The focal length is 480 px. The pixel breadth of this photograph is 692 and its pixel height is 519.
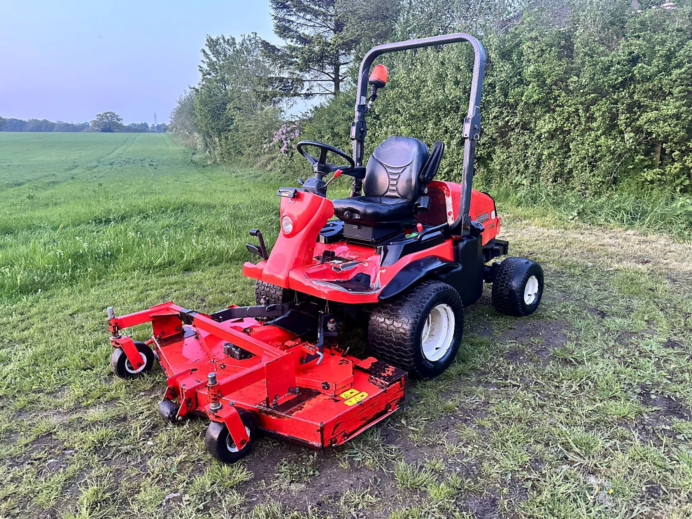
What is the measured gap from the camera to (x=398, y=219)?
3.63m

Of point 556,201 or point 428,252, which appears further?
point 556,201

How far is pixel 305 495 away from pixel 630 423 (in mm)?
1964

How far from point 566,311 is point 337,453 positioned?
2.93 meters

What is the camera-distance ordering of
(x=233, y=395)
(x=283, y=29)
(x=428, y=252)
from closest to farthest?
1. (x=233, y=395)
2. (x=428, y=252)
3. (x=283, y=29)

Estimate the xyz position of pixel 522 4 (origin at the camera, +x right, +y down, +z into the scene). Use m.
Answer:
(4.72, -6.81, 12.56)

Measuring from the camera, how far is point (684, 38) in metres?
6.59

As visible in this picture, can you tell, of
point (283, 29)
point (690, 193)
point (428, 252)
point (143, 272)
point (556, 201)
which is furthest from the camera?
point (283, 29)

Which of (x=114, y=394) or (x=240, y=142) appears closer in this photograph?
(x=114, y=394)

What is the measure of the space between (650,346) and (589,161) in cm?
510

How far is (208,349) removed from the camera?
319cm

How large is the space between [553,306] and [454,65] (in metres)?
6.72

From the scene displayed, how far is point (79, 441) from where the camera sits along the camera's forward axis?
2742mm

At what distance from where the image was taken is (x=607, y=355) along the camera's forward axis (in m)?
3.66

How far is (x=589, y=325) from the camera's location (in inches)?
165

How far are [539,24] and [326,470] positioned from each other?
946 centimetres

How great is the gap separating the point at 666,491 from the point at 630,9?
7877 mm

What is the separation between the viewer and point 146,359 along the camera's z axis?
338cm

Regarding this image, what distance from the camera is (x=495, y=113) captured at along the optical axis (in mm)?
8983

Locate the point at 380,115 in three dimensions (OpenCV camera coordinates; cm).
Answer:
(89, -373, 1228)

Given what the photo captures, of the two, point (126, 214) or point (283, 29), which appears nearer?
point (126, 214)

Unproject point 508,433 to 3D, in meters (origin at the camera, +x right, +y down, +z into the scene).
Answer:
(0.94, 1.00, 2.75)

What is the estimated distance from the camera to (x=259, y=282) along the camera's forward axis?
4309 millimetres
